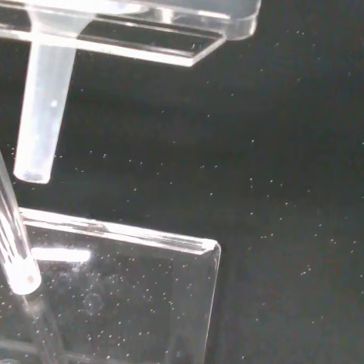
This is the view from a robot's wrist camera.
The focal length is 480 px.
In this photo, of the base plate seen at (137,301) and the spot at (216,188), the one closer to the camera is the base plate seen at (137,301).
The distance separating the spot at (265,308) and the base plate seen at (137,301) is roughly 2.8 inches.
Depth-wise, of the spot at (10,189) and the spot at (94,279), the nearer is the spot at (10,189).
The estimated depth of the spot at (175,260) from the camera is 10.9 inches.
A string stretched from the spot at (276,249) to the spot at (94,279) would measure 4.3 inches.
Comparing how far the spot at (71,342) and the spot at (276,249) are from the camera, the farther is the spot at (276,249).
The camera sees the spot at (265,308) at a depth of 10.3 inches.
